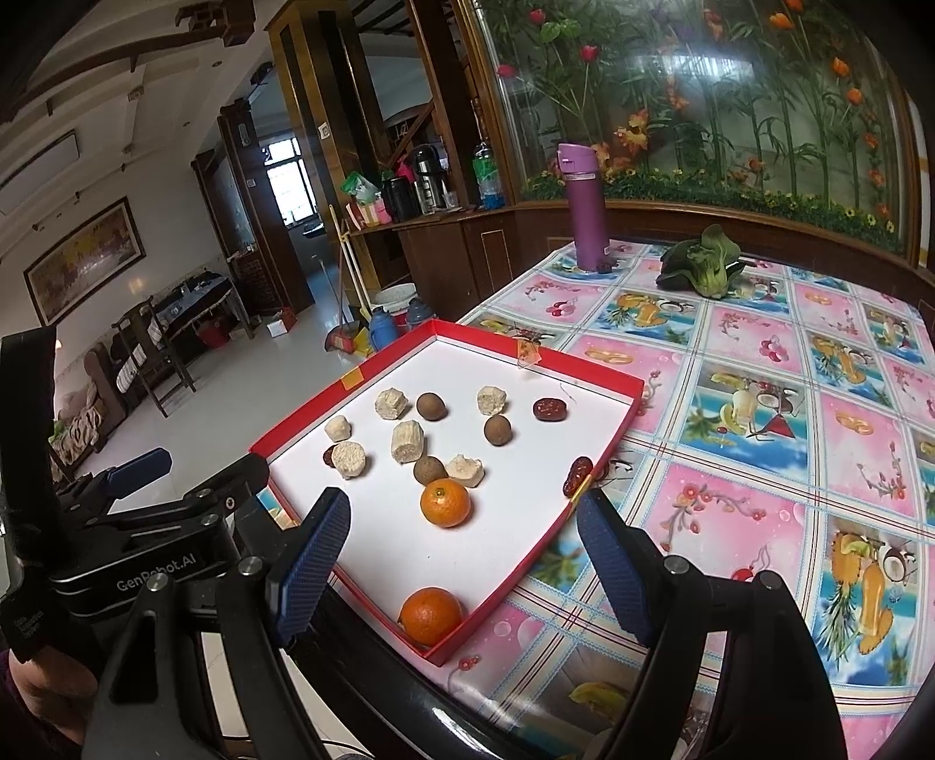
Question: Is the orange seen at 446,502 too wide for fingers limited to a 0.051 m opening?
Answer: No.

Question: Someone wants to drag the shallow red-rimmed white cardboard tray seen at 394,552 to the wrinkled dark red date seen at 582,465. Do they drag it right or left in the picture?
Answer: Right.

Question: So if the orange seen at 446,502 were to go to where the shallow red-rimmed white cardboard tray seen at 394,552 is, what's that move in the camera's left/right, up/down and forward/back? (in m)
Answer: 0.035 m to the left, then 0.038 m down, then 0.003 m forward.

